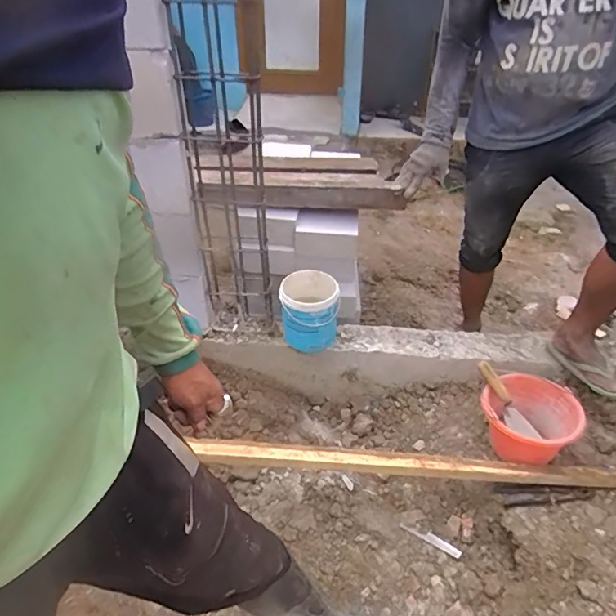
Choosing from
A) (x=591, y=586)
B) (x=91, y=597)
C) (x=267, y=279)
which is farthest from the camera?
(x=267, y=279)

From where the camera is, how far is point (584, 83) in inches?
41.25

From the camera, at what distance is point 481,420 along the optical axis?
4.534ft

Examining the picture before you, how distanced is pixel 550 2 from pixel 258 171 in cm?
77.2

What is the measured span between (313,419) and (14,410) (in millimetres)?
1268

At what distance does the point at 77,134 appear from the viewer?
248 mm

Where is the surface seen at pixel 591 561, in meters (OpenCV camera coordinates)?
(0.624, 0.557, 1.026)

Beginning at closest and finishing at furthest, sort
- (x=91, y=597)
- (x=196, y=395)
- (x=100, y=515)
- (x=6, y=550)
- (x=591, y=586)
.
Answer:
1. (x=6, y=550)
2. (x=100, y=515)
3. (x=196, y=395)
4. (x=591, y=586)
5. (x=91, y=597)

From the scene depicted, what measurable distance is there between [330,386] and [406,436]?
11.60 inches

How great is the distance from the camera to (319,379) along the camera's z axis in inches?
59.84

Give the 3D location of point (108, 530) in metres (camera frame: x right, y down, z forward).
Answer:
(-0.215, 0.240, 0.503)

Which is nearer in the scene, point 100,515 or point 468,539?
point 100,515

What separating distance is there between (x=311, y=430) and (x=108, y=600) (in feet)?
2.235

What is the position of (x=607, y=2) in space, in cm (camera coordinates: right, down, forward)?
(65.1, -66.5, 101.4)

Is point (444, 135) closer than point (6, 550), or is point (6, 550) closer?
point (6, 550)

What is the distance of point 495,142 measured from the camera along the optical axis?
1.214 m

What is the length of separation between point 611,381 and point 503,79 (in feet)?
2.752

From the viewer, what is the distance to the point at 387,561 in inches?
44.44

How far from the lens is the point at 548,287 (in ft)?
7.669

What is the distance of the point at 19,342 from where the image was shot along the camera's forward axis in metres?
0.259

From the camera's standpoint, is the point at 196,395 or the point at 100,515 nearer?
the point at 100,515

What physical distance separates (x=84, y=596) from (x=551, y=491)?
1154 mm

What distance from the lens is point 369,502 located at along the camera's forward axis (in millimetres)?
1239
